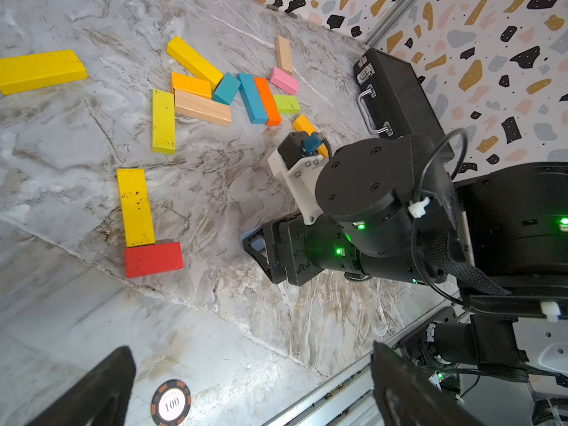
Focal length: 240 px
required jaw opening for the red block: 1.2in
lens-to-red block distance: 10.5in
